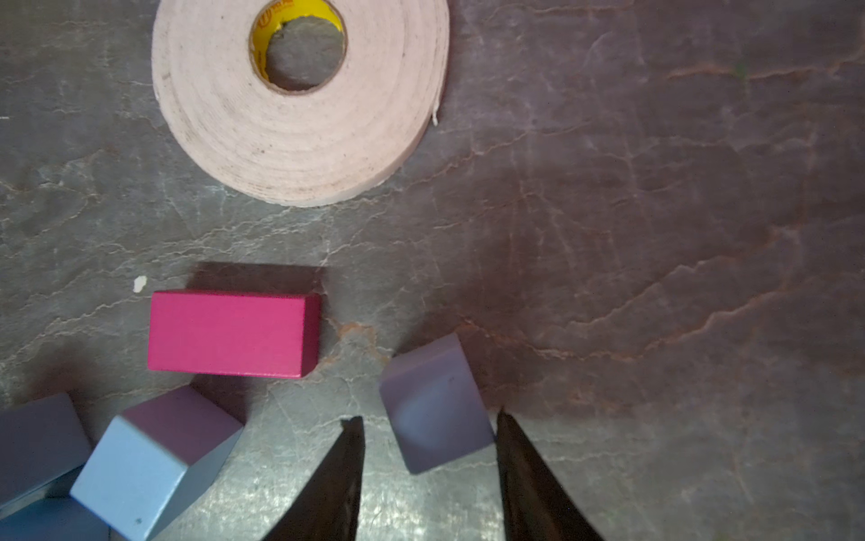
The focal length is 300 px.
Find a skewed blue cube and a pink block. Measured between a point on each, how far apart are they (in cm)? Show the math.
Skewed blue cube: at (435, 404), depth ≈ 9.7 cm
Pink block: at (229, 332), depth ≈ 11.4 cm
Difference in the image plane ≈ 7.9 cm
Depth difference = 11.4 - 9.7 = 1.7 cm
Total distance = sqrt(difference in the image plane^2 + depth difference^2) = sqrt(7.9^2 + 1.7^2) = 8.1 cm
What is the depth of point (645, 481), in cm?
12.0
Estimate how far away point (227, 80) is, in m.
0.124
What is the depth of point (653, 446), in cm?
12.1
